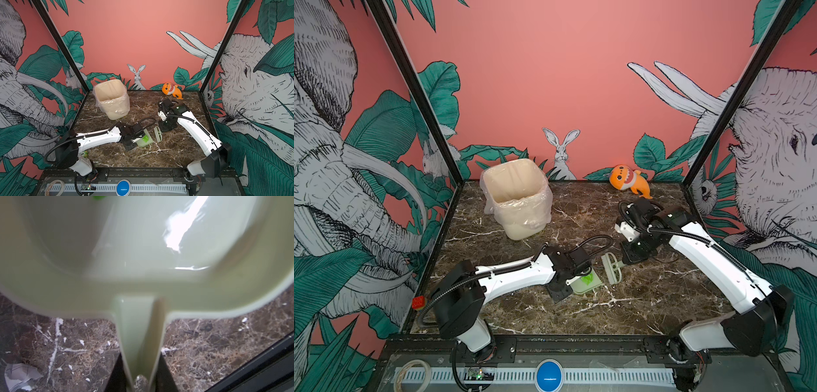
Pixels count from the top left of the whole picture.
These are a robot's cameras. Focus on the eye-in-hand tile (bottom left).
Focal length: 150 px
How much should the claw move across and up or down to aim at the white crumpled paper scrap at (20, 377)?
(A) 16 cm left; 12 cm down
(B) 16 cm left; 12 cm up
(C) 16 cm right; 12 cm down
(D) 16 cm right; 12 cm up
(A) 16 cm left; 12 cm down
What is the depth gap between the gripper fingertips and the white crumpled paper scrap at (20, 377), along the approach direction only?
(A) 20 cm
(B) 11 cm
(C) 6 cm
(C) 6 cm
